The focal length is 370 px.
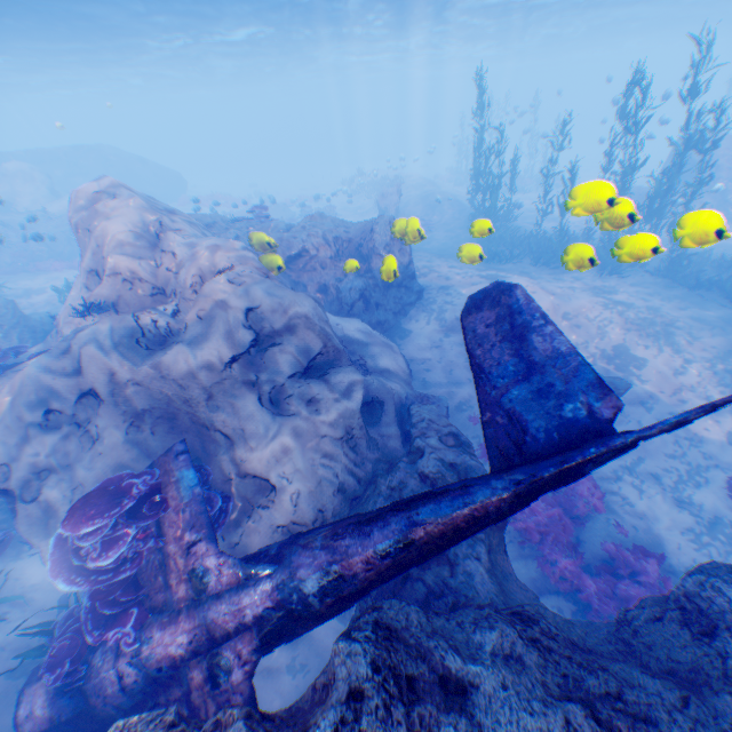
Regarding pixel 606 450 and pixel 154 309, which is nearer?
pixel 606 450

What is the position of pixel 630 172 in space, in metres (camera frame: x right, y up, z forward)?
(10.64, 7.79, 14.71)

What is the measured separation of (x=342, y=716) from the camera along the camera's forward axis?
9.59 feet

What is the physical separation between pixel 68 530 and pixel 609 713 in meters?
6.36

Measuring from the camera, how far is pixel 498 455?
14.9 ft

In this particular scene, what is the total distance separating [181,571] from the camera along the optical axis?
4.98 m

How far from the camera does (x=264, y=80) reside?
5422cm

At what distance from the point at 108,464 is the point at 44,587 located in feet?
11.0

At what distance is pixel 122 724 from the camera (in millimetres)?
3359

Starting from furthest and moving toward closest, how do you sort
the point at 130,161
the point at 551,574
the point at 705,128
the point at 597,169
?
1. the point at 597,169
2. the point at 130,161
3. the point at 705,128
4. the point at 551,574

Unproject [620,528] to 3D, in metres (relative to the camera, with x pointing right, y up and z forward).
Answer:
(6.06, -3.88, 8.71)

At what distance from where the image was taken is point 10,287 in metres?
18.6

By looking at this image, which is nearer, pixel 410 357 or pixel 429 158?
pixel 410 357

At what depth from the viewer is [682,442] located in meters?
10.2

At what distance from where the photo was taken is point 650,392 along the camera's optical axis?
439 inches

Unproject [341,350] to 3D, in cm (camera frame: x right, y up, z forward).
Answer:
(-53, 33, 782)

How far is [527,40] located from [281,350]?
5243cm

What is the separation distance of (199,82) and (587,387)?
6624 cm

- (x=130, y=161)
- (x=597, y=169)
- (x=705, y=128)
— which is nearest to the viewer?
(x=705, y=128)

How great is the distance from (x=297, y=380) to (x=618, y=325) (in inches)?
457

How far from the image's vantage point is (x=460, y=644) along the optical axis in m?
3.68

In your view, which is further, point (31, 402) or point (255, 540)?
point (31, 402)

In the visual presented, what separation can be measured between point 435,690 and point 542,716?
88cm
